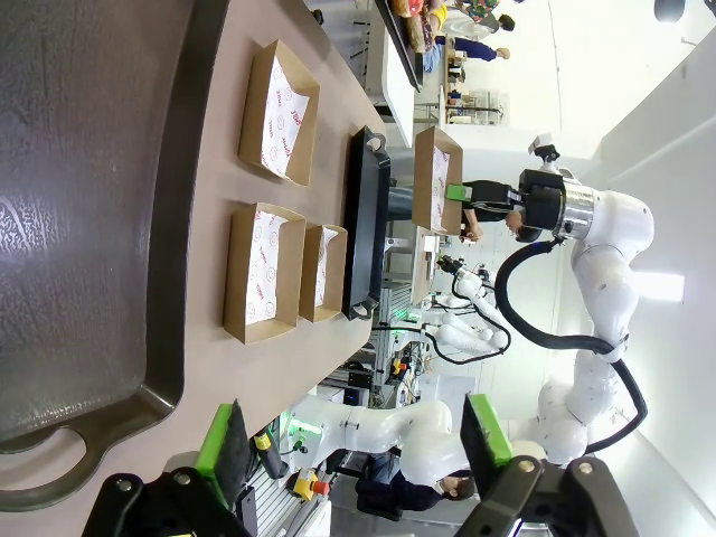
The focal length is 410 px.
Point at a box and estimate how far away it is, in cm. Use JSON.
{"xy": [292, 234], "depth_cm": 51.4}
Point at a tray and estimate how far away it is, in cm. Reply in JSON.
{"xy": [105, 92], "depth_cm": 21.5}
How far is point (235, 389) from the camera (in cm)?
42.9
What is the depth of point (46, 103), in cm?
17.1
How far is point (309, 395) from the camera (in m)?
1.042
